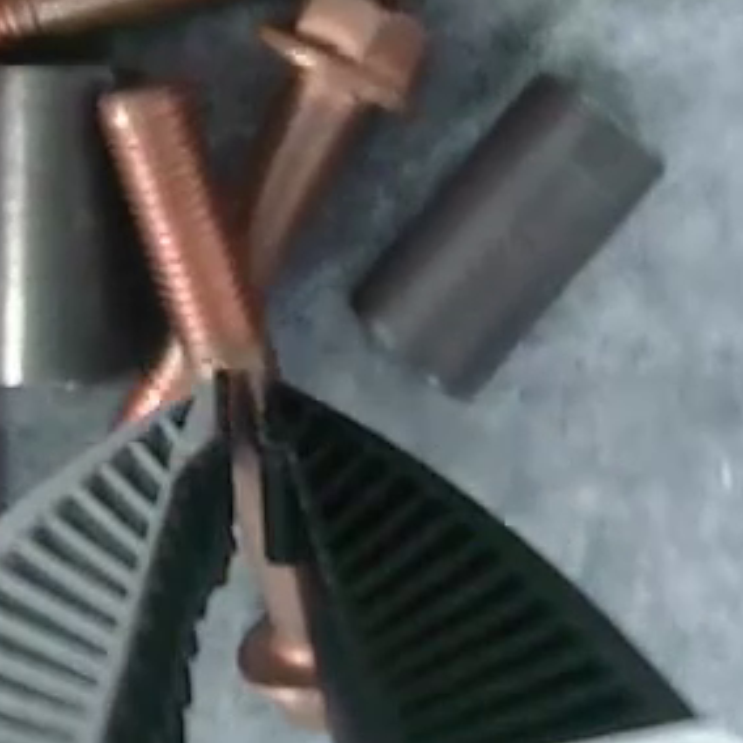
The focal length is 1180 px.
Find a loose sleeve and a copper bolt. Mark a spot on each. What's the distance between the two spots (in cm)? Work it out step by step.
Loose sleeve: pixel (511, 239), depth ≈ 14.0 cm
Copper bolt: pixel (179, 210), depth ≈ 13.3 cm
Difference in the image plane ≈ 3.9 cm
Depth difference = 14.0 - 13.3 = 0.7 cm
Distance = √(difference in the image plane² + depth difference²) = √(3.9² + 0.7²) = 4.0 cm
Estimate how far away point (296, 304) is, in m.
0.150
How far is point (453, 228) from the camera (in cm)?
14.1
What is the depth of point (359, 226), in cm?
14.9
